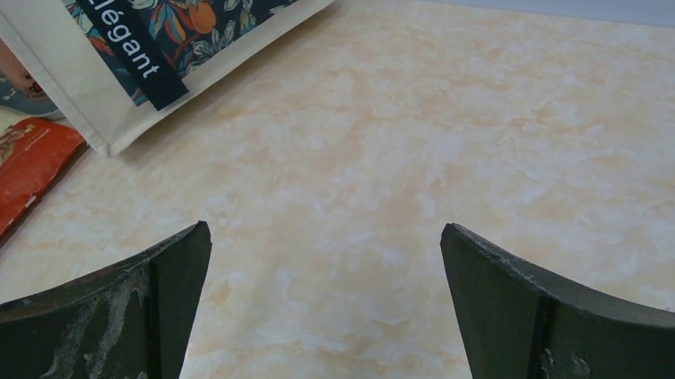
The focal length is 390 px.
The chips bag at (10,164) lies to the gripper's left.
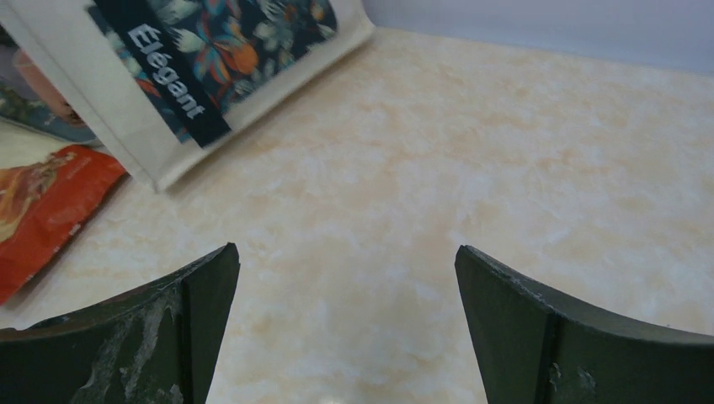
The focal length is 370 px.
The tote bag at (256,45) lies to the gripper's left.
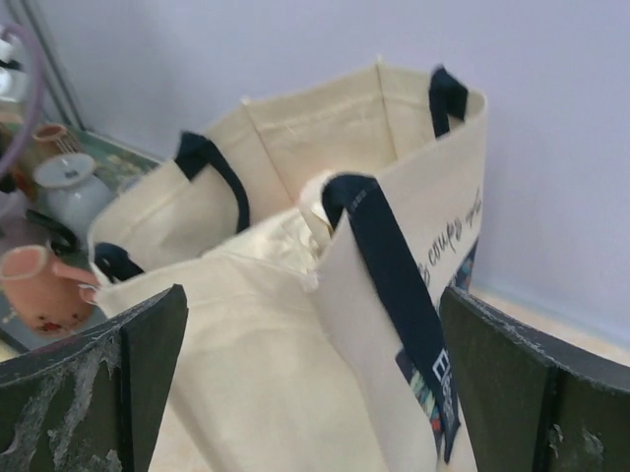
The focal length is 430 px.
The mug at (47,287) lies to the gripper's left.
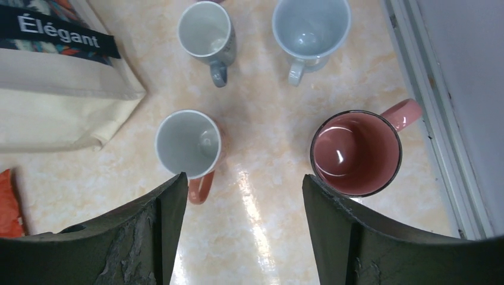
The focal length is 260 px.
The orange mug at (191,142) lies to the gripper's left.
